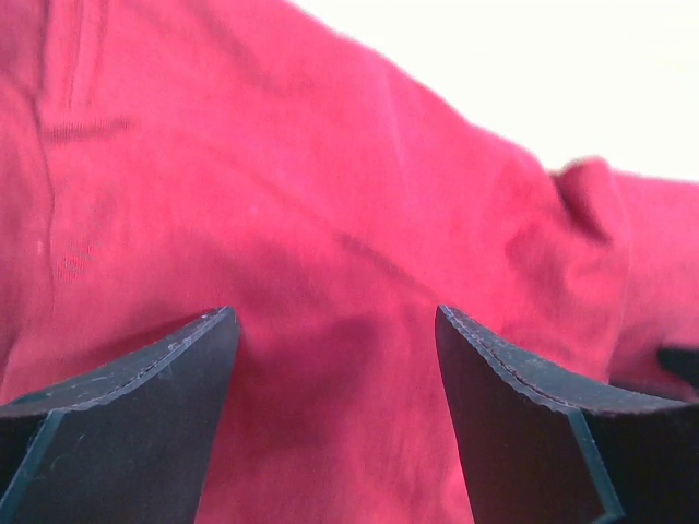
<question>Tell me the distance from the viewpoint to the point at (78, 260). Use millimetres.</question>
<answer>136</answer>
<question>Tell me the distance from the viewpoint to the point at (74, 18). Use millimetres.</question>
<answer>135</answer>
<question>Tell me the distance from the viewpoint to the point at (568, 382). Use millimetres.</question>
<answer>80</answer>
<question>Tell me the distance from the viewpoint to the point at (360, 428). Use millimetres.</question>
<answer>168</answer>
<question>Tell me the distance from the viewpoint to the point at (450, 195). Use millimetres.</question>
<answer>197</answer>
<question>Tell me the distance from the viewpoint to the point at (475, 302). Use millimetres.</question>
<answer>198</answer>
